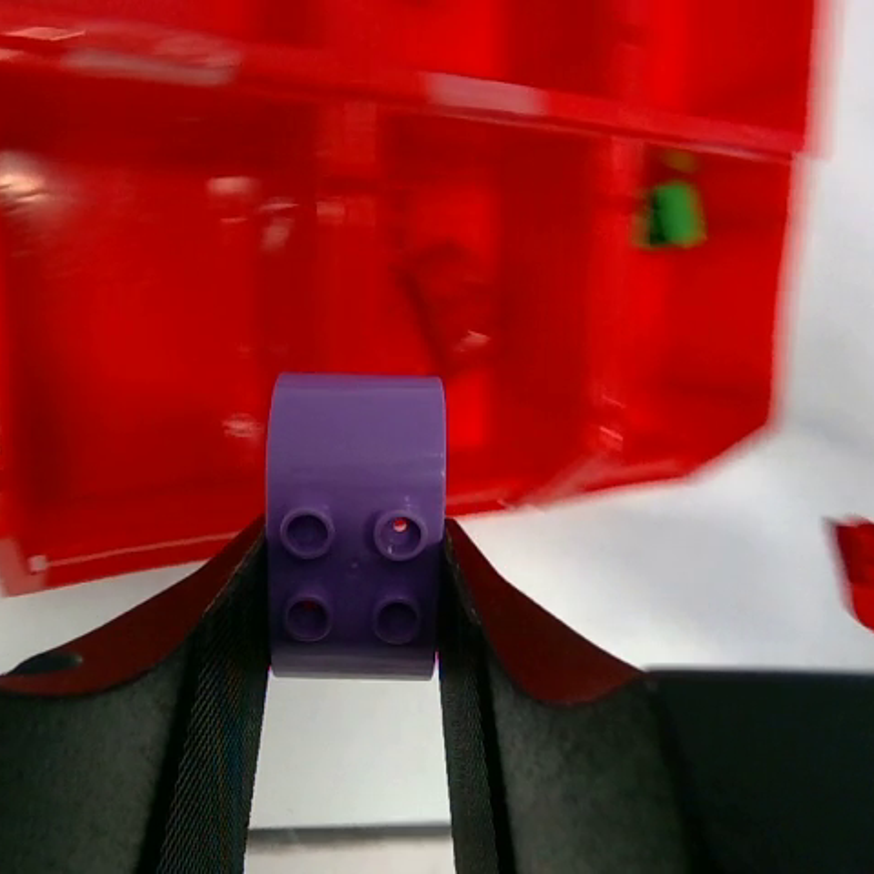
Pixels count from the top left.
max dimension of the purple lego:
5 centimeters
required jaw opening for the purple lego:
3 centimeters
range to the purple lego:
12 centimeters
